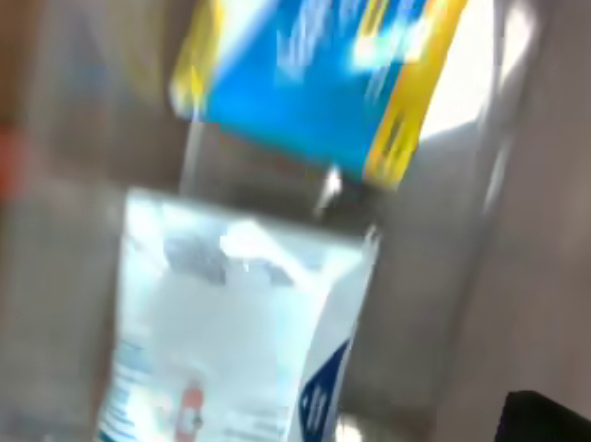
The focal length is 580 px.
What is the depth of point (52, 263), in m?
0.239
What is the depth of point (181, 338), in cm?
17.8
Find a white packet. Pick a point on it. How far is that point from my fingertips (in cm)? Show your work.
Where the fingertips would meet: pixel (213, 424), depth: about 9.5 cm
White packet: pixel (242, 286), depth: about 17.3 cm
Forward = object depth - fingertip depth = 17.3 - 9.5 = 7.8 cm
Right of the fingertips: about 0.8 cm
Down from the fingertips: about -1.3 cm
Distance = sqrt(forward^2 + right^2 + down^2) = sqrt(7.8^2 + 0.8^2 + (-1.3)^2) = 7.9 cm
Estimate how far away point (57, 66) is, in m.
0.230
